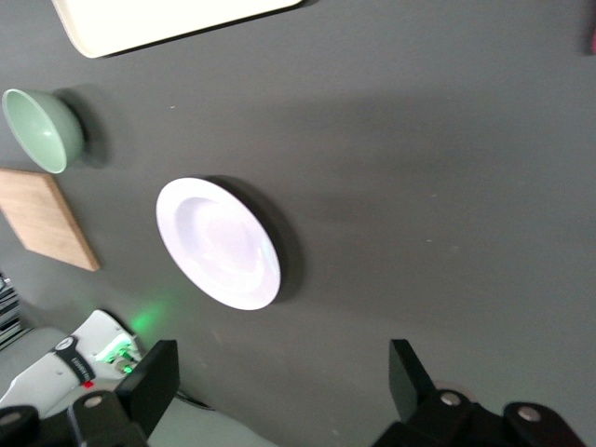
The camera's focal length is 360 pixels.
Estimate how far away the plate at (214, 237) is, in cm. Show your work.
True size ≈ 21.7 cm
Edge pixels: (166, 185), (271, 301)
Size in pixels = √((271 − 166)² + (301 − 185)²) = 156 px
Distance from the camera = focal length × true size / size in pixels = 360 × 21.7 / 156 = 50.1 cm
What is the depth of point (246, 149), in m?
0.44
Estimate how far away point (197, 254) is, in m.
0.57
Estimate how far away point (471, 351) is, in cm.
41.9
